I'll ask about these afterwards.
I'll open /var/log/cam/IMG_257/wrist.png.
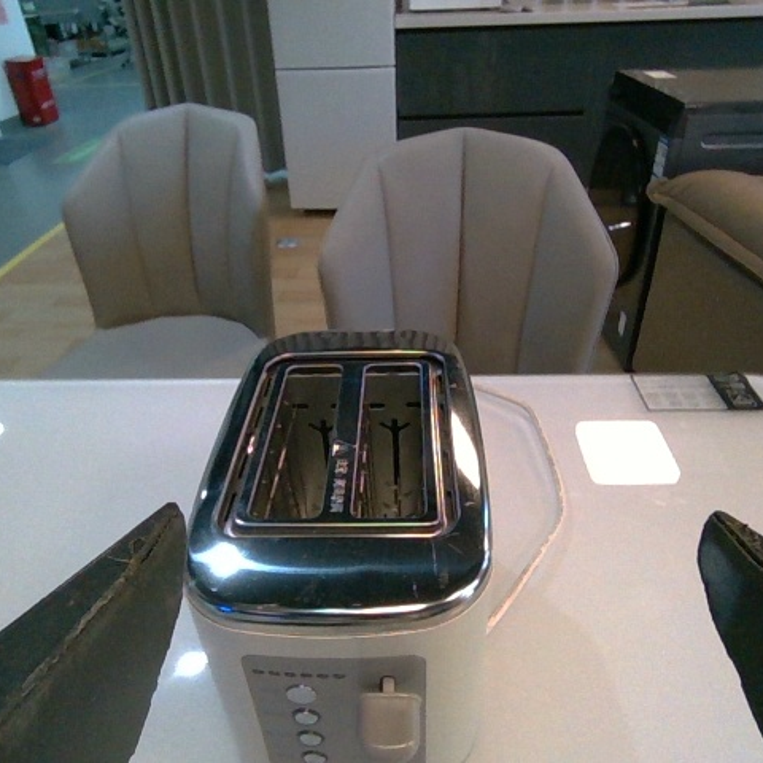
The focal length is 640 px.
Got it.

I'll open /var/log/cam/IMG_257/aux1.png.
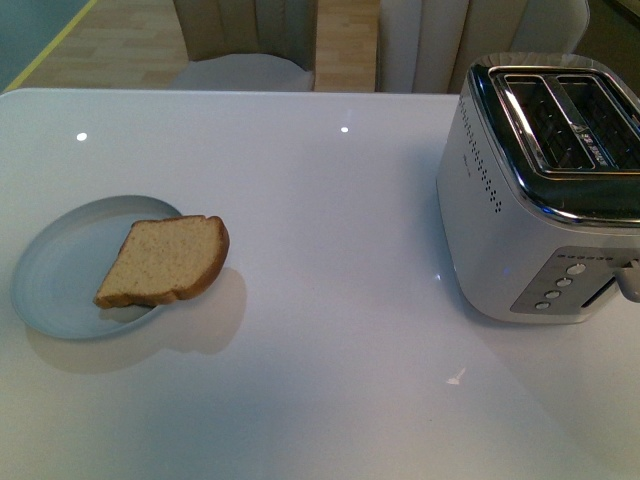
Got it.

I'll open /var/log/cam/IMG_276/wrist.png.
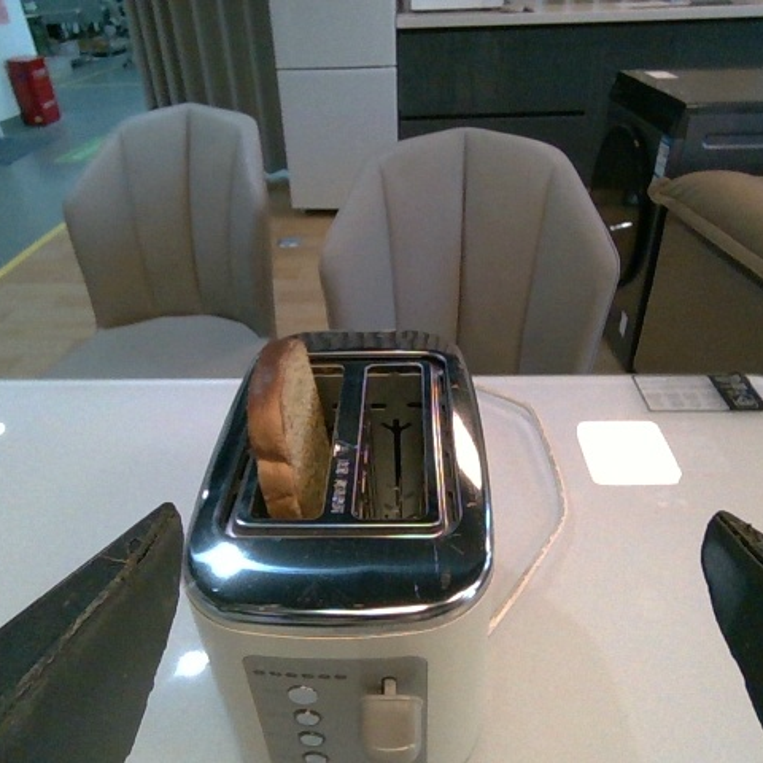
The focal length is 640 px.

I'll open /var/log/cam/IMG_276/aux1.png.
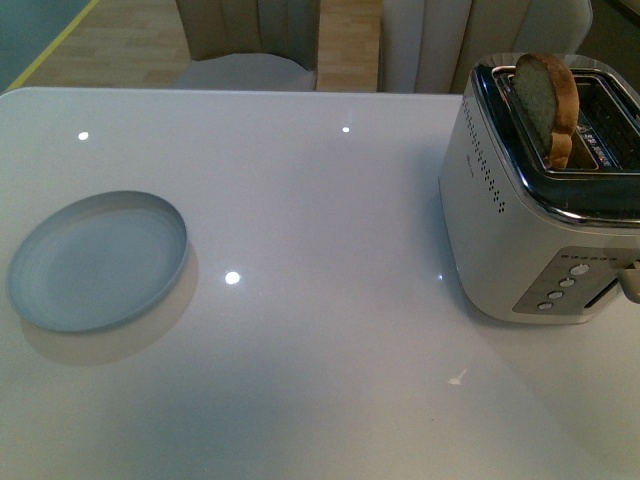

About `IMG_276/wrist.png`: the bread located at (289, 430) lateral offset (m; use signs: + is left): 0.06
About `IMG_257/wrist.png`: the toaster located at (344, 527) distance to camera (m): 0.30
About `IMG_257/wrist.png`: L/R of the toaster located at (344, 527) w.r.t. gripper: left
